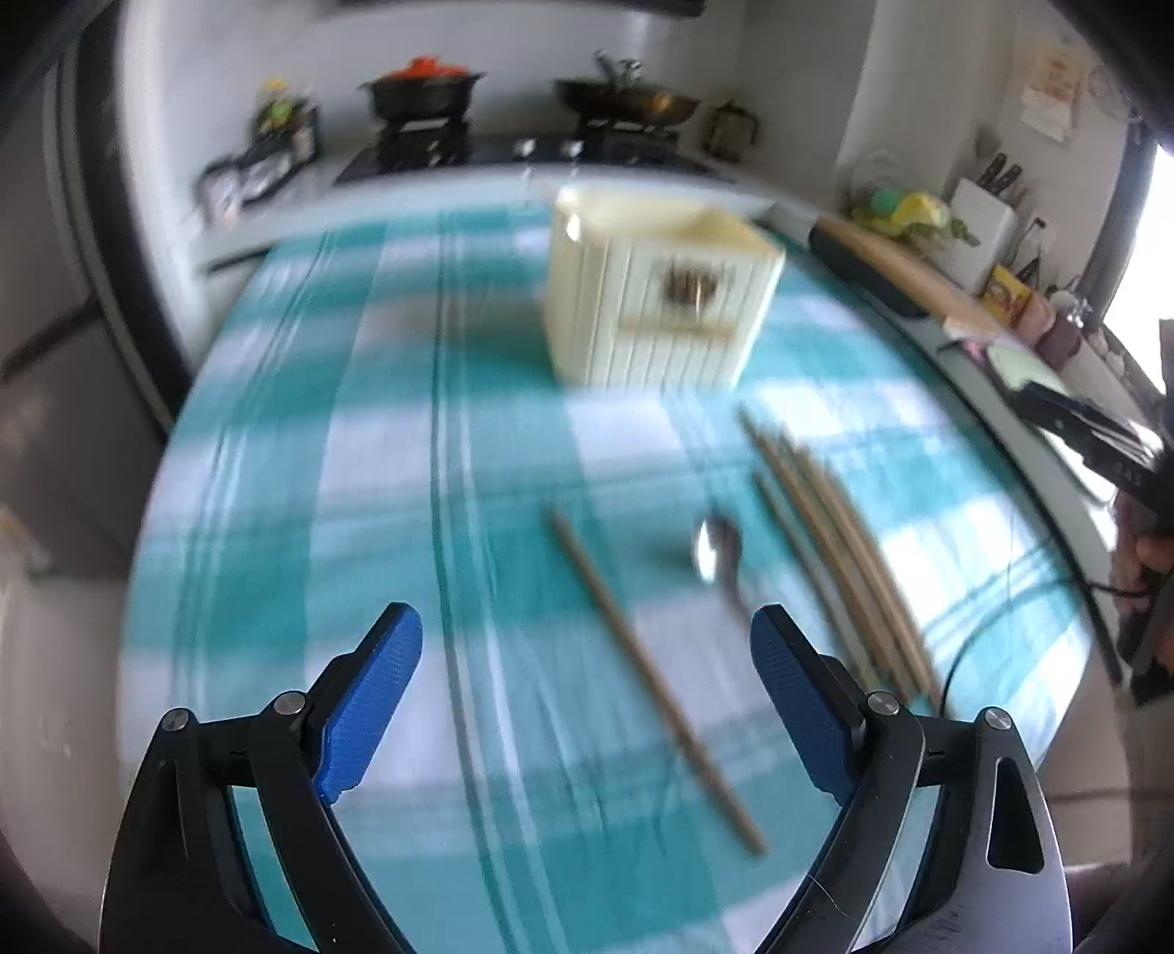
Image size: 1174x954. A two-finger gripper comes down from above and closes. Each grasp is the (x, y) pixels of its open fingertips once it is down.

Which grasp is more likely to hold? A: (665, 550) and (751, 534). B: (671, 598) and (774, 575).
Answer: A

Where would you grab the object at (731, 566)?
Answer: [[675, 535], [752, 561]]

